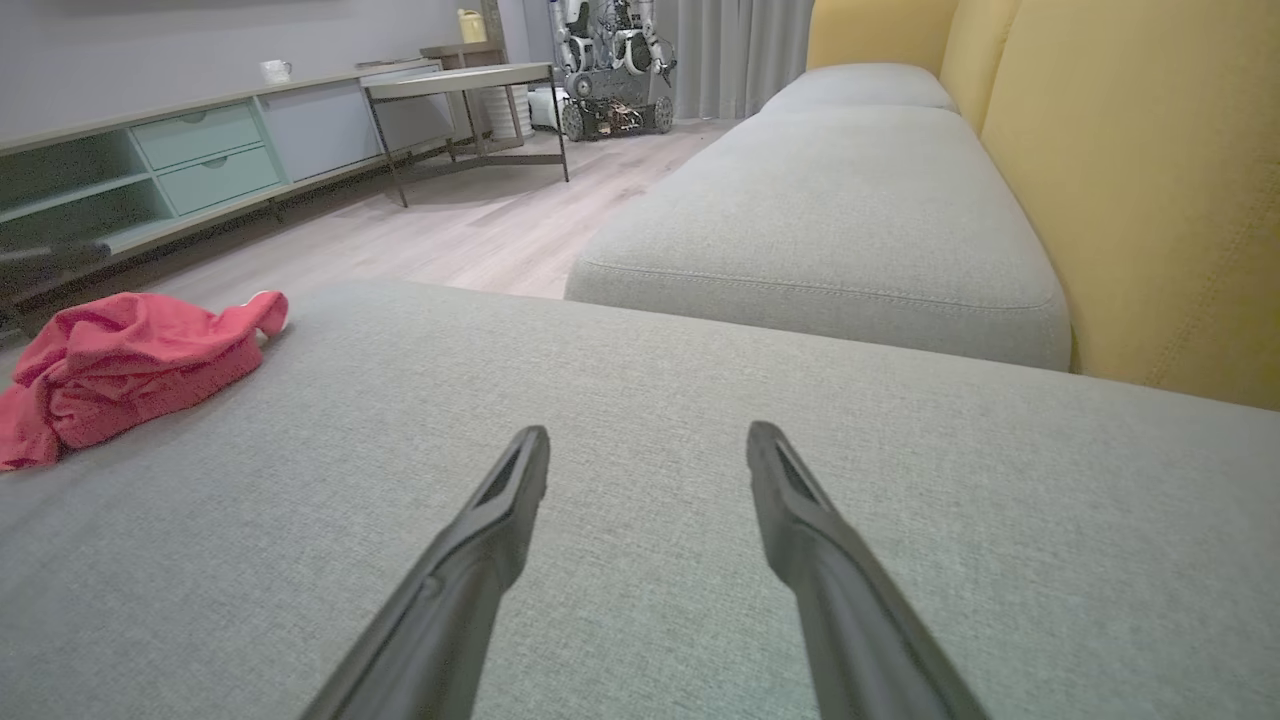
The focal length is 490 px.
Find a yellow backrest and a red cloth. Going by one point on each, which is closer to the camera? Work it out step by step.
Yellow backrest: at (1131, 131), depth: about 45.5 cm
Red cloth: at (135, 353), depth: about 29.4 cm
Comparison: 29.4 < 45.5
Answer: red cloth
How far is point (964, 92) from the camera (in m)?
1.390
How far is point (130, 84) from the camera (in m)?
1.669
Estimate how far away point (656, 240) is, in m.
0.598
